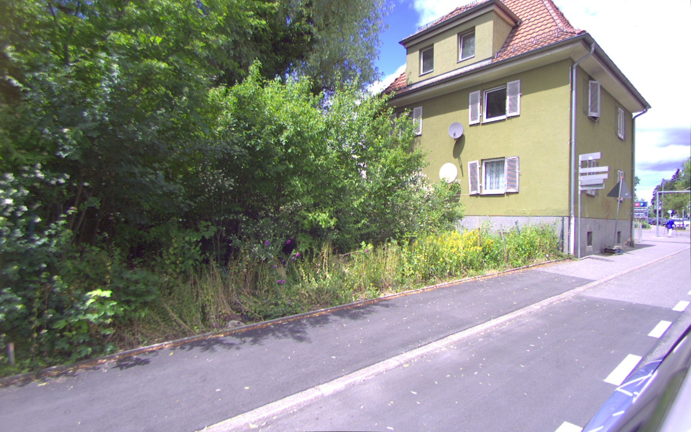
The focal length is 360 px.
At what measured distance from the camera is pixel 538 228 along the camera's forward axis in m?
11.8

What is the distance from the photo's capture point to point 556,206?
1217 centimetres

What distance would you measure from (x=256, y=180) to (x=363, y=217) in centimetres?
299

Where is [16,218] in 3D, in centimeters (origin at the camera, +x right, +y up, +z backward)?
(-313, -6, -345)

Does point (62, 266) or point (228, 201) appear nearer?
point (62, 266)

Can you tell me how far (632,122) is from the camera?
17.3m

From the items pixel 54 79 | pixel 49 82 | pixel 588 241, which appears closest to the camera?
pixel 54 79

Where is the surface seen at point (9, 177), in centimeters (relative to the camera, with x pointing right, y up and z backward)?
(-300, 30, -324)

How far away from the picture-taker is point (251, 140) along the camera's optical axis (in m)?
5.78

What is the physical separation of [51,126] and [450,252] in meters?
7.26

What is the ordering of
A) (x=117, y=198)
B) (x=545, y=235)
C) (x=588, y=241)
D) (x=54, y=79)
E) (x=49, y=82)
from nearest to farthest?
(x=54, y=79)
(x=49, y=82)
(x=117, y=198)
(x=545, y=235)
(x=588, y=241)

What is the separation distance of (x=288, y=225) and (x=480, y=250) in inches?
185

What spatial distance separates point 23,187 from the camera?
338 centimetres

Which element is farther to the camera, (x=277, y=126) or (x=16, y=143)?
(x=277, y=126)

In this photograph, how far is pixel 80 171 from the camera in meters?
4.02

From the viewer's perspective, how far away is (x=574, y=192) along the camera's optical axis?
467 inches

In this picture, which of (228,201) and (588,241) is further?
(588,241)

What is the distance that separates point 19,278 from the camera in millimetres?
3345

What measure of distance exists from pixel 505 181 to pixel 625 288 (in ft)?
22.7

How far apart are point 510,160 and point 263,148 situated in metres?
10.7

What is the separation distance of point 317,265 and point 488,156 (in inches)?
407

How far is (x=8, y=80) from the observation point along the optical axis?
11.7 feet

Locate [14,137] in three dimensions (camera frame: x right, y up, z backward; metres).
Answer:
(-3.18, 0.70, -3.49)
